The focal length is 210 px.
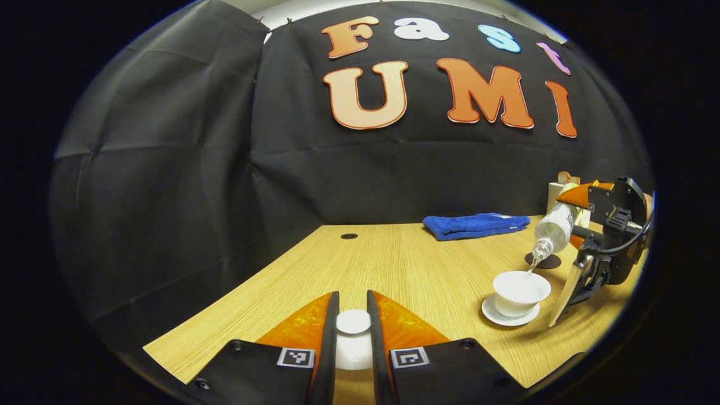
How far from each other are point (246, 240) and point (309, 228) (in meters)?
0.25

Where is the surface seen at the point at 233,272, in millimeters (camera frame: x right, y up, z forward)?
(-381, -240, 495)

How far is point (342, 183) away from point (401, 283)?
47.8 centimetres

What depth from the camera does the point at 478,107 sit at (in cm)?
54.0

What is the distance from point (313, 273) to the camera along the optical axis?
381 mm

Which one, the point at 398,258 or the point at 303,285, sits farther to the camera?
the point at 398,258

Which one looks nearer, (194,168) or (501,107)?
(194,168)

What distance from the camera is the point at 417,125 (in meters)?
0.61

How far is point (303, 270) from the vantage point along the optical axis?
15.40 inches

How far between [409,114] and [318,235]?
1.840 ft

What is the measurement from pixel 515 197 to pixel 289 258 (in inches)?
30.95

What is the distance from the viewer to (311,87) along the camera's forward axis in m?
0.65

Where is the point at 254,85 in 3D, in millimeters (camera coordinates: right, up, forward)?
(-401, 521, 583)

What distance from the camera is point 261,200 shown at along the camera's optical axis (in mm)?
681

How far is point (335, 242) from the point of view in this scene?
1.908 feet

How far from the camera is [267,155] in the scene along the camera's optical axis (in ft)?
2.15

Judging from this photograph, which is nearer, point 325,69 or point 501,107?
point 501,107

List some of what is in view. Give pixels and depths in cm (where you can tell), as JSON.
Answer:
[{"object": "blue towel", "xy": [475, 224], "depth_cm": 53.6}, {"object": "white saucer", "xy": [505, 320]}, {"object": "light wood-grain table", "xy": [406, 268], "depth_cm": 38.6}, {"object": "white teacup", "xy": [521, 287]}, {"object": "white lid", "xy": [353, 322]}, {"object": "cream toaster", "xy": [556, 192]}]
